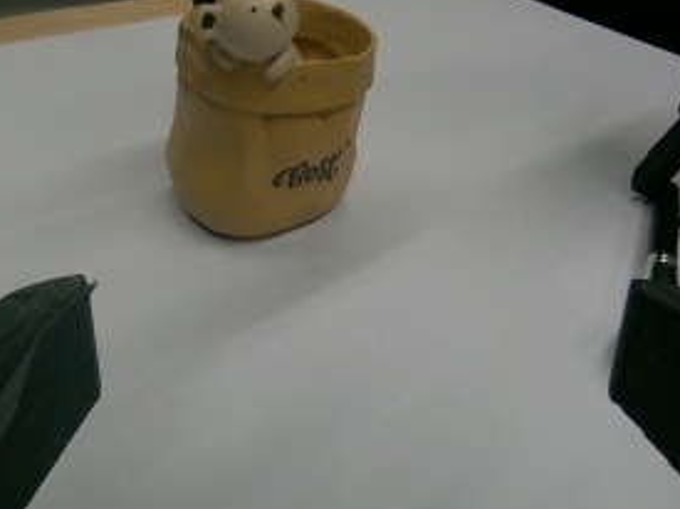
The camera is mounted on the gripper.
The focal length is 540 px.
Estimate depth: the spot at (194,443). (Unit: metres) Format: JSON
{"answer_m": 0.159}
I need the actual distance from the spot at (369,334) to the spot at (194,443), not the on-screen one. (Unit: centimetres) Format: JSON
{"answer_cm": 7.6}
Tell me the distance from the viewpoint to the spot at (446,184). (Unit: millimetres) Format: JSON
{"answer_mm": 290}
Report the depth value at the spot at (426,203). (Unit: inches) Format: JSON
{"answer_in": 10.8}
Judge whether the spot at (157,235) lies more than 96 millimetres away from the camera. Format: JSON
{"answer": true}
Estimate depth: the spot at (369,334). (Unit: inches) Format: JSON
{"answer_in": 8.0}
